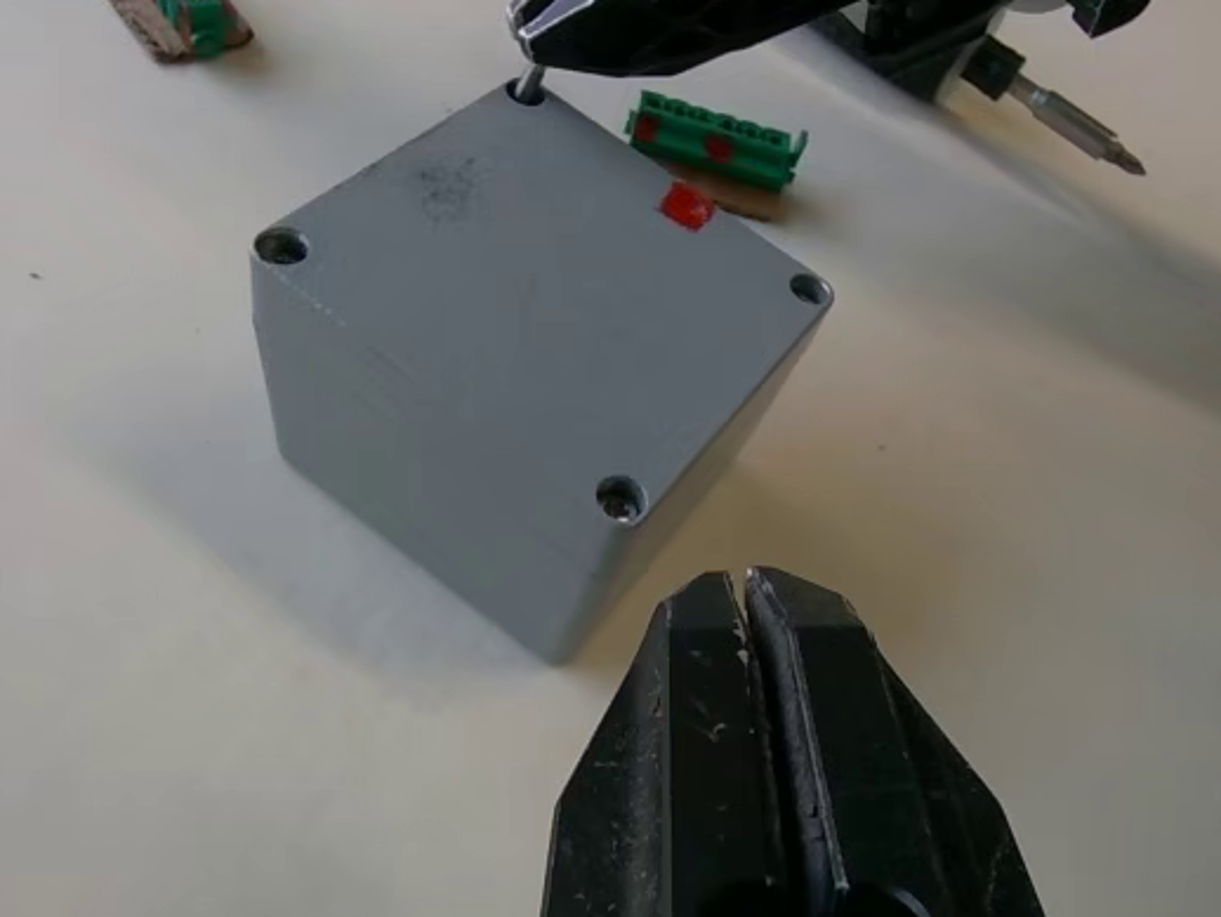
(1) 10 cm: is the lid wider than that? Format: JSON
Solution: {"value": false}
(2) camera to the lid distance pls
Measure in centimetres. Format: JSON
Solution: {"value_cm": 15.3}
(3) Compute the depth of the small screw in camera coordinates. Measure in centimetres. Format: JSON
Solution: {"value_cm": 17.7}
